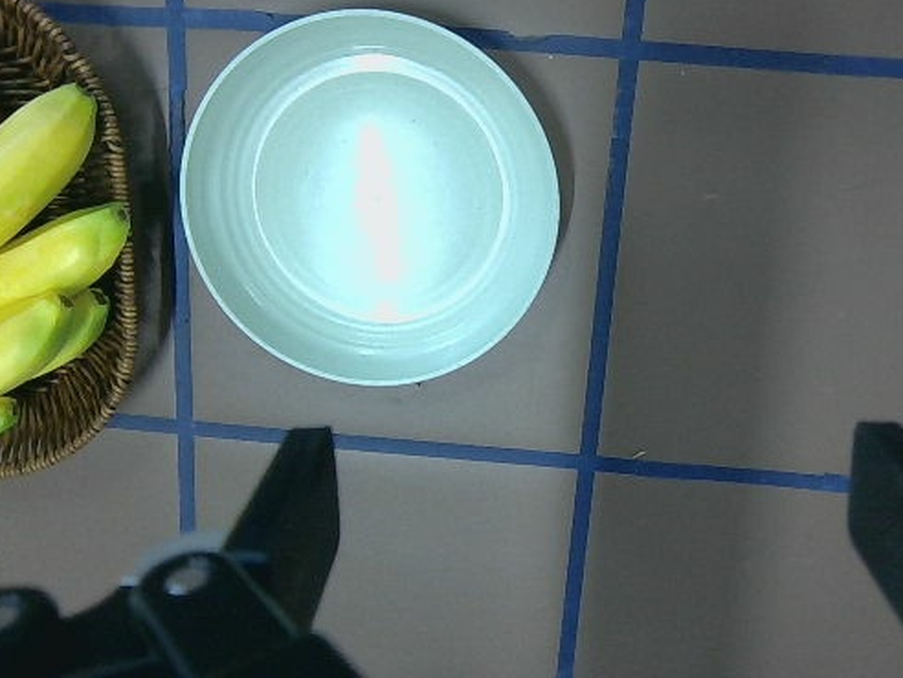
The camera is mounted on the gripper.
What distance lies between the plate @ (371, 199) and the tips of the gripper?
around 31.9 cm
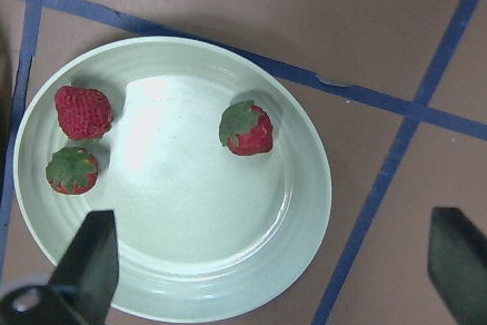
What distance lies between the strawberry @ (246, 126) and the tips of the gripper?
around 13.6 cm
